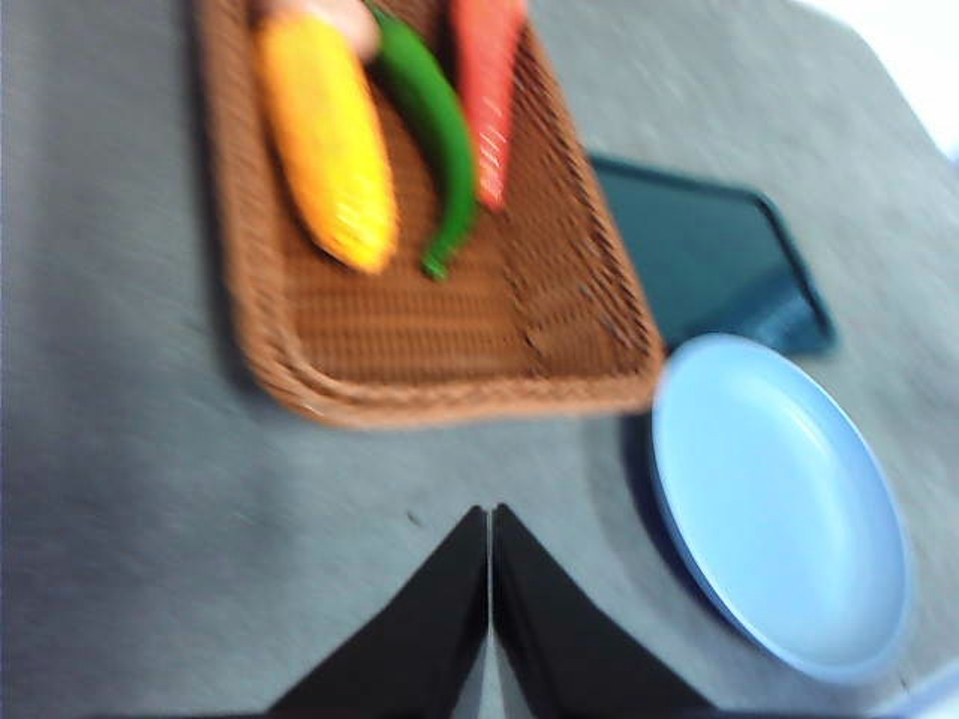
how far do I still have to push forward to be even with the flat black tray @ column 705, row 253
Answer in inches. 15.8 inches
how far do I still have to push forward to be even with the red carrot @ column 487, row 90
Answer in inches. 12.3 inches
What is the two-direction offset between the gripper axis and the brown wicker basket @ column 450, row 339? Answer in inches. left by 0.8 inches / down by 1.5 inches
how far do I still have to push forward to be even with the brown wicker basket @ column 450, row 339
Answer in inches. 8.5 inches
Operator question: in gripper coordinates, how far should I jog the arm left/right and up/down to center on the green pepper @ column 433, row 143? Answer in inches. left by 1.3 inches / up by 2.0 inches
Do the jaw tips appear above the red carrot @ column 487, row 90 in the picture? no
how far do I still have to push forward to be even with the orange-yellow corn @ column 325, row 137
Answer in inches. 8.4 inches
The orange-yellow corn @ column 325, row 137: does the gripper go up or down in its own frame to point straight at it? up
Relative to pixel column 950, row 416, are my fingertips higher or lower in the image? lower
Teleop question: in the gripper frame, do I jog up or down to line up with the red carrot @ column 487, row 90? up
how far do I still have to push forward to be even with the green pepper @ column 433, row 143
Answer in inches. 11.5 inches
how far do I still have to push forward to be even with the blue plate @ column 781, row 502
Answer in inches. 10.2 inches
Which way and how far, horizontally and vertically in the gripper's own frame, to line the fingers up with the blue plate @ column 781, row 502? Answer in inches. right by 7.0 inches / down by 6.3 inches
